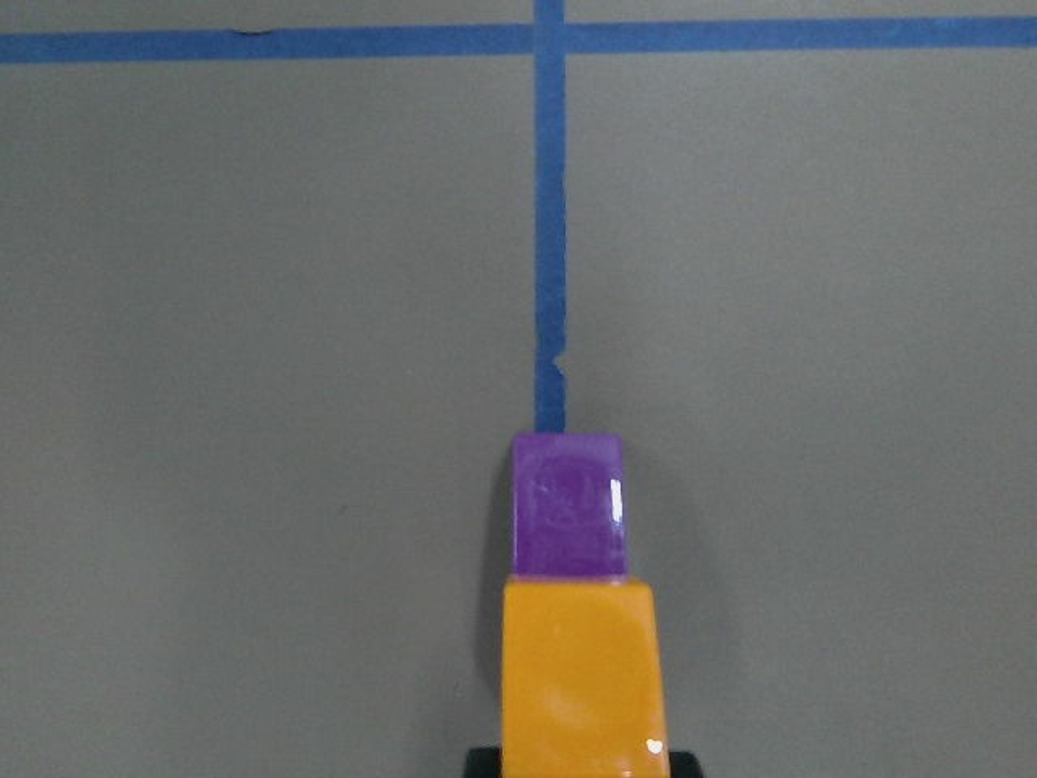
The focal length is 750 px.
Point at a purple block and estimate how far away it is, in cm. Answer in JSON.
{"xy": [569, 504], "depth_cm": 20.2}
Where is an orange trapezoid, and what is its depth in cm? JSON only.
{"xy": [579, 675], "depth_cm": 15.0}
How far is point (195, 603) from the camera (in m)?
0.234
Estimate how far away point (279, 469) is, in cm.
23.5
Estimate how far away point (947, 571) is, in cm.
23.0
